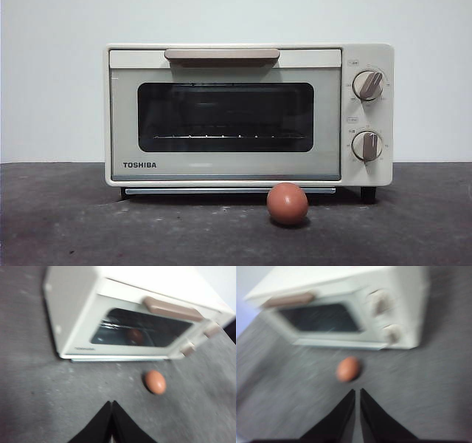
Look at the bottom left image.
Question: What lateral offset separates the egg @ (155, 381) from the gripper's fingertips?
Answer: 3.9 inches to the right

Question: If we only count the gripper's forward direction, how far is the egg @ (155, 381) from the fingertips?
Answer: 10.8 inches

